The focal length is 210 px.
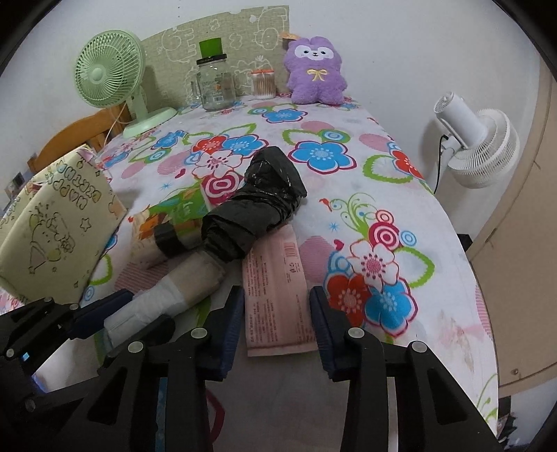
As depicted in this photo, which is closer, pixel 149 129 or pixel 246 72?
pixel 149 129

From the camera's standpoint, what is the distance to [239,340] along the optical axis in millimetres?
114

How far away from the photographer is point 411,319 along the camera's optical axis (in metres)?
0.11

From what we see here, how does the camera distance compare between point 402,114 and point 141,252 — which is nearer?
point 141,252

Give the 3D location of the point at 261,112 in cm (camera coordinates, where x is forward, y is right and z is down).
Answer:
(37.3, -3.0, -24.9)

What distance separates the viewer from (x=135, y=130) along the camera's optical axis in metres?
0.42

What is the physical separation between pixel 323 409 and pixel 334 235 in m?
0.12

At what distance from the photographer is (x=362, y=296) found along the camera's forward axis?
4.99 inches

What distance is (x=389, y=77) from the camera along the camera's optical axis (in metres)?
0.42

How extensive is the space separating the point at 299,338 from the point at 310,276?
4.5 centimetres

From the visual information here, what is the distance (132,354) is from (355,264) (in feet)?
0.46

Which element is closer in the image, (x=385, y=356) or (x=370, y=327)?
(x=385, y=356)

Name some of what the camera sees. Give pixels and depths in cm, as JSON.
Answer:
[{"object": "black crinkled plastic roll", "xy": [254, 212], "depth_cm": 13.4}, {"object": "flat pink plastic packet", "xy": [279, 299], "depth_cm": 11.8}]

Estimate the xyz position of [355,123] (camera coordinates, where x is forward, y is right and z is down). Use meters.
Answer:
(0.317, 0.137, -0.200)

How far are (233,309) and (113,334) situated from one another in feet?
0.28

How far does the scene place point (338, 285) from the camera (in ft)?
0.44

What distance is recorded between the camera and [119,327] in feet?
0.32

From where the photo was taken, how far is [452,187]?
0.69 metres
